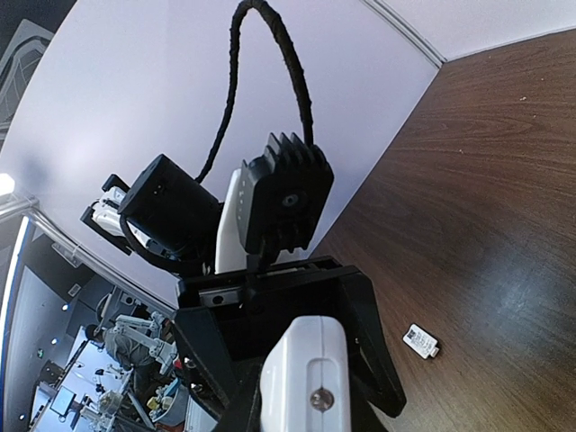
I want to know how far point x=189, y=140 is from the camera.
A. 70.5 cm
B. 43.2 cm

A

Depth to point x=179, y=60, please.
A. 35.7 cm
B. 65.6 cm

B

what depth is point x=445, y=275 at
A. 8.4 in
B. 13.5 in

B

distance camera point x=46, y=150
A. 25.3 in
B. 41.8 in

A

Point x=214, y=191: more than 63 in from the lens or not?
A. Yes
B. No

B

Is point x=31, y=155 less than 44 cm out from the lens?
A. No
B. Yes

A

